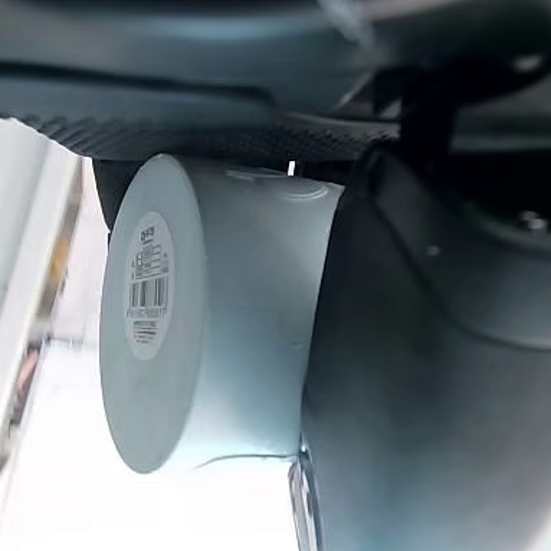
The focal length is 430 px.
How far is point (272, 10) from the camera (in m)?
0.04
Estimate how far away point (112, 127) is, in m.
0.08
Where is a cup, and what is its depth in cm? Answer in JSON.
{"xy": [251, 317], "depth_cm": 7.0}
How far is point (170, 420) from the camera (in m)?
0.07
